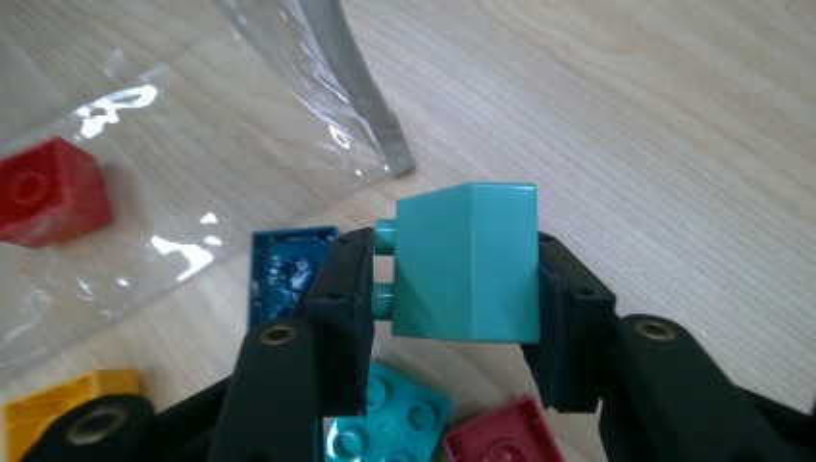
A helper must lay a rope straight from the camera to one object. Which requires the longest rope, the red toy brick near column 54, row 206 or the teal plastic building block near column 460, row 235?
the red toy brick
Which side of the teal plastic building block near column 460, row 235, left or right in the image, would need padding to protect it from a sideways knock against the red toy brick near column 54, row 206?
left
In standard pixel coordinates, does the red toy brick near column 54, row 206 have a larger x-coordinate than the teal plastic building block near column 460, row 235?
no
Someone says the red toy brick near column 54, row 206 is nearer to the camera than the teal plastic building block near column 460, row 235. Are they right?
no
